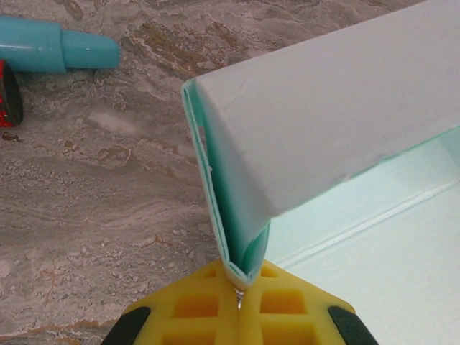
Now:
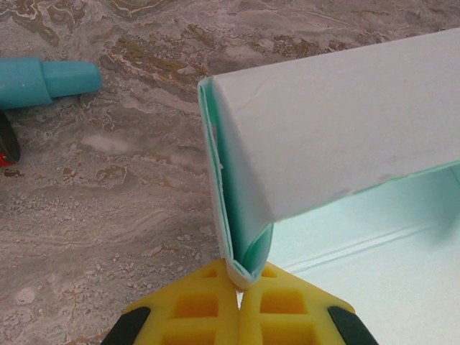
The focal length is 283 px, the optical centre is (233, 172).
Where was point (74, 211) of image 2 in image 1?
[68, 187]
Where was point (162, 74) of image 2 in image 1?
[181, 64]
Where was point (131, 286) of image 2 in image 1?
[116, 276]
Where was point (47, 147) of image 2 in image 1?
[51, 117]
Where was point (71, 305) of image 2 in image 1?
[48, 286]
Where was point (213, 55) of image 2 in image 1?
[234, 55]
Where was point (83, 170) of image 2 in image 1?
[85, 146]
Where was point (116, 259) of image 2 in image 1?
[104, 244]
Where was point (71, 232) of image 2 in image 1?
[61, 208]
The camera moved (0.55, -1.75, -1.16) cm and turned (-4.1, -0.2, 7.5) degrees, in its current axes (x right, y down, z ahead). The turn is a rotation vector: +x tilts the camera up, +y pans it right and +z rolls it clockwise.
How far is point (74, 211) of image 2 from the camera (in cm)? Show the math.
Match in image 1: (68, 187)
Lens distortion: small
Corrected for the turn = (68, 187) rotated by (4.1, 0.2, -7.5) degrees = (72, 188)
Disparity in y = 188 − 211 = -23 px
Pixels from centre = 188 − 172 = 16 px
Depth = (focal length × move down − pixels from centre × move ahead) ÷ disparity = (283 × (-1.75) − 16 × (-1.16)) ÷ (-23) = (-495.25 − (-18.56)) ÷ (-23) = -476.69 ÷ (-23) = 20.7 cm
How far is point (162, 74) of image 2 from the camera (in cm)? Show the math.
Match in image 1: (181, 64)
Lens distortion: small
Corrected for the turn = (181, 64) rotated by (4.1, 0.2, -7.5) degrees = (165, 48)
Disparity in y = 48 − 74 = -26 px
Pixels from centre = 48 − 172 = -124 px
Depth = (focal length × move down − pixels from centre × move ahead) ÷ disparity = (283 × (-1.75) − (-124) × (-1.16)) ÷ (-26) = (-495.25 − 143.84) ÷ (-26) = -639.09 ÷ (-26) = 24.6 cm
